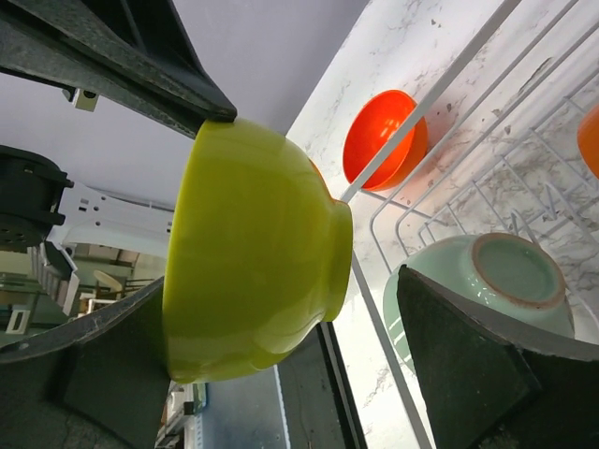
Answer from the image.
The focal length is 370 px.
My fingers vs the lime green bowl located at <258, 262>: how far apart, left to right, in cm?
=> Just about 1.0 centimetres to the left.
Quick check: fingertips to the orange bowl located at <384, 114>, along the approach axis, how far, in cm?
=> 28.5 centimetres.
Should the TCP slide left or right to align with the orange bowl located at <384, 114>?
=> Right, no doubt.
